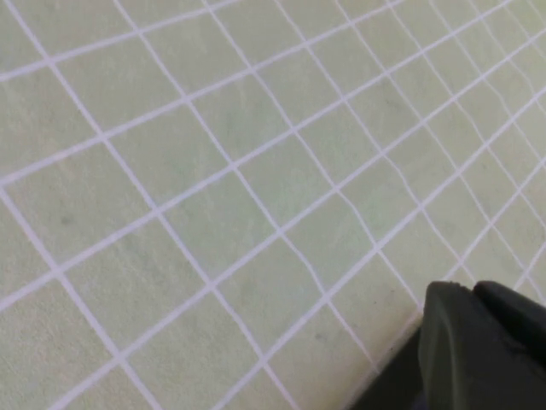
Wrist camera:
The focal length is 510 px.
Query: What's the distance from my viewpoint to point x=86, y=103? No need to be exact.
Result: 22 cm
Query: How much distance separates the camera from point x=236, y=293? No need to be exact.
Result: 23 cm
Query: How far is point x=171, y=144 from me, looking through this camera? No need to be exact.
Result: 24 cm
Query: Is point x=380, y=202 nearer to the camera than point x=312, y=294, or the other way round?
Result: point x=312, y=294
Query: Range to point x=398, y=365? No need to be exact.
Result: 26 cm
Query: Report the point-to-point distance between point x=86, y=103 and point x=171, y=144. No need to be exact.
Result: 4 cm
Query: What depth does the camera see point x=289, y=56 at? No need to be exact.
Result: 30 cm
